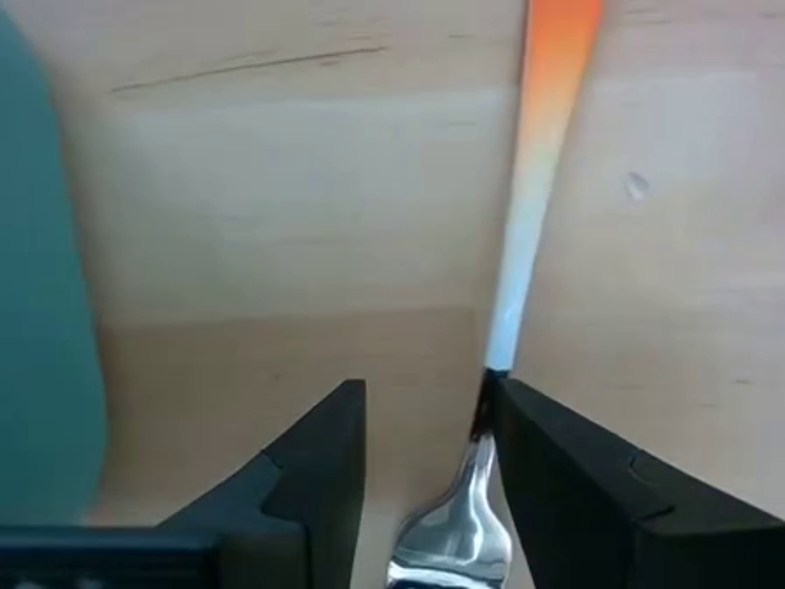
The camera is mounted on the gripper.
Query: Where is the red-orange-handled silver fork at pixel (528, 209) relative to my fingertips, in my own frame? I need it in inches.
Result: Right: 0.7 inches, up: 1.4 inches, forward: 0.9 inches
